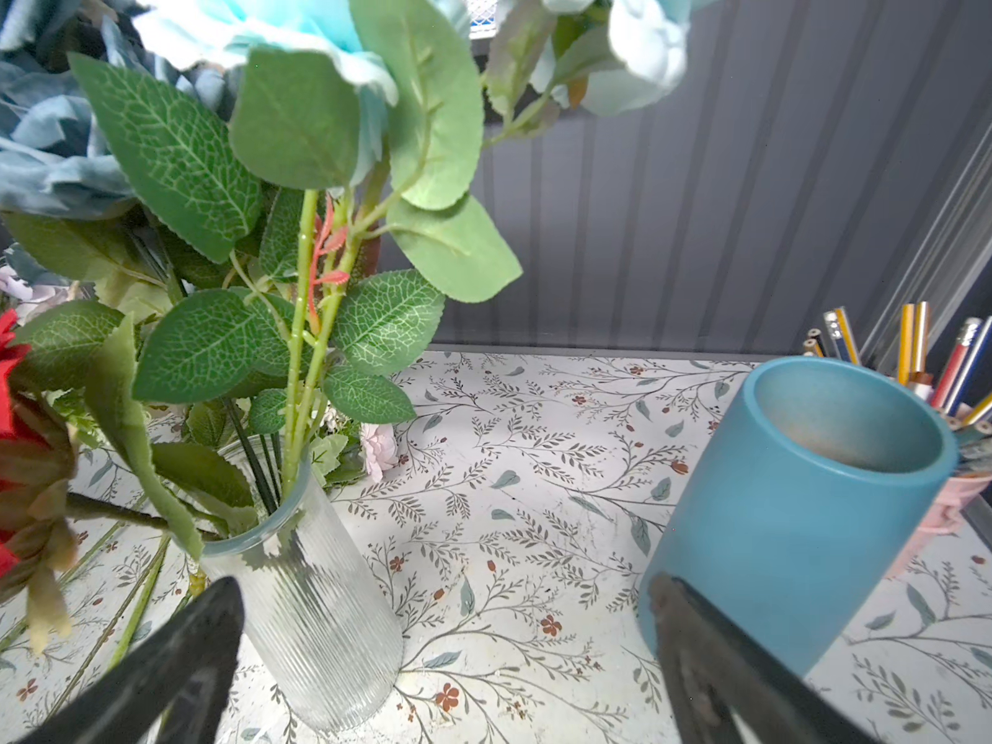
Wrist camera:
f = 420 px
**Question:** Which way and how far, on each of its three axes, should the hand travel to reach the aqua bloom near (193, 32)? Measure in cm. Use signs: + is right and down and forward.
**Answer:** -5.6, -10.8, 4.6

**Question:** Does the TCP fall short of the blue cup after 3cm along its heading? True or false?
**Answer:** True.

**Question:** am i left of the blue cup
True or false?
**Answer:** True.

